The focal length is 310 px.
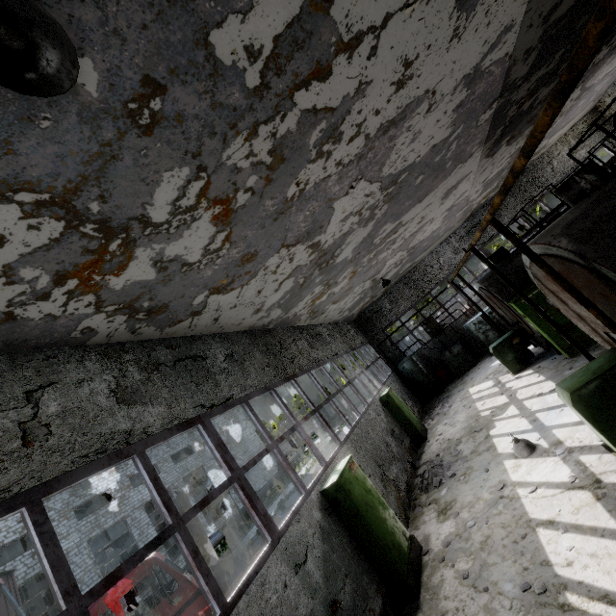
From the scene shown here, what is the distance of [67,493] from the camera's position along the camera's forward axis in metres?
23.0

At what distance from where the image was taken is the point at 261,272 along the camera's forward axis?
6941mm

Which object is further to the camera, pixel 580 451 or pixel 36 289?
pixel 580 451

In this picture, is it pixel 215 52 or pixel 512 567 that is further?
pixel 512 567

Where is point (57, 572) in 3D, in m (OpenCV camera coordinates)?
(-2.47, 2.61, 3.04)

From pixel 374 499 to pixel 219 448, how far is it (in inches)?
156

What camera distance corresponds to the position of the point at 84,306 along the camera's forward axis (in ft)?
14.1

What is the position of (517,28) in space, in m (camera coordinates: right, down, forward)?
(3.96, -5.29, 5.83)

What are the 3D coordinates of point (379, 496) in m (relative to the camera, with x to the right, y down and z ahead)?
(1.70, 4.47, 7.32)

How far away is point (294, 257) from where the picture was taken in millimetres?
7410

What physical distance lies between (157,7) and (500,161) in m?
14.8

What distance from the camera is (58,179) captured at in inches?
112

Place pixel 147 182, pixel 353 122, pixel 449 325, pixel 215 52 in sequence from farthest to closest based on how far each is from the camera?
pixel 449 325
pixel 353 122
pixel 147 182
pixel 215 52

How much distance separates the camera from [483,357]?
60.7 feet

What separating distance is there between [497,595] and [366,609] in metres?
2.16

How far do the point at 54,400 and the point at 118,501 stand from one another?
2813 cm

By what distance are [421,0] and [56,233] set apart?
5.17 meters

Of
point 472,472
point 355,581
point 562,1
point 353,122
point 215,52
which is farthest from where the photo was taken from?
point 472,472

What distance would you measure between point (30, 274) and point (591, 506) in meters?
8.53

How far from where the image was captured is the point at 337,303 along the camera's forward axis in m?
14.3

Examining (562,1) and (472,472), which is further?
(472,472)

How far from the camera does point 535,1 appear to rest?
18.1 ft

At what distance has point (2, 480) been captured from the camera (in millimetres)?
3174
